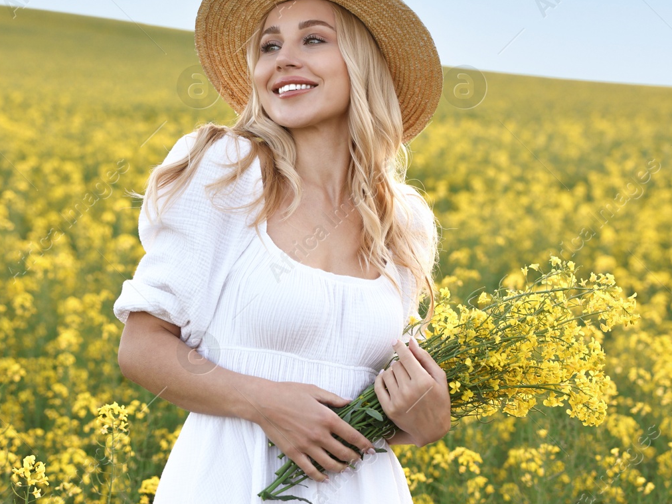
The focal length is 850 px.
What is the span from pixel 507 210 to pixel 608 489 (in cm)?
497

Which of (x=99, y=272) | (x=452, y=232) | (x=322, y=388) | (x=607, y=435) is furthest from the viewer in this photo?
(x=452, y=232)

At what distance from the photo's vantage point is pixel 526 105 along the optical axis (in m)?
23.7

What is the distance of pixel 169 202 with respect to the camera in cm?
167

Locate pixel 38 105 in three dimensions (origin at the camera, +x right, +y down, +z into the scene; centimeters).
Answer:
(-550, -272, 1553)

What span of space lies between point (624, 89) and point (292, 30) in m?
34.1

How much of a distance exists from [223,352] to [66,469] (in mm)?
1471

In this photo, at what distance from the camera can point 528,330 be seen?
1.73m

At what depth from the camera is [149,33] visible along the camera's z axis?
40.3 m

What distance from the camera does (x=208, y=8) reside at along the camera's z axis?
2.07 metres

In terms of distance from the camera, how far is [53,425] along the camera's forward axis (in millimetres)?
3878

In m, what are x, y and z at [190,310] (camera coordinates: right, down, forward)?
(-0.28, 0.11, 1.65)

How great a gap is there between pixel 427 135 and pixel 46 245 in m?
7.61

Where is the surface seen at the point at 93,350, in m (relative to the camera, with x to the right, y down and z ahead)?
(-1.18, 0.48, 4.15)

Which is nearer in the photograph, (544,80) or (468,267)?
(468,267)

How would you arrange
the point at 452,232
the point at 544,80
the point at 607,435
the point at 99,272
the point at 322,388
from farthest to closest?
the point at 544,80, the point at 452,232, the point at 99,272, the point at 607,435, the point at 322,388

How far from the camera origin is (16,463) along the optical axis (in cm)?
306

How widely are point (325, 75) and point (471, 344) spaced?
0.65 m

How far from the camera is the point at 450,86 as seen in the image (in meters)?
22.3

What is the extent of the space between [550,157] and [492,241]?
638cm

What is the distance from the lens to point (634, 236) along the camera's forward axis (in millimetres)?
7736

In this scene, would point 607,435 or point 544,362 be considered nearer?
point 544,362

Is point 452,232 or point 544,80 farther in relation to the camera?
point 544,80
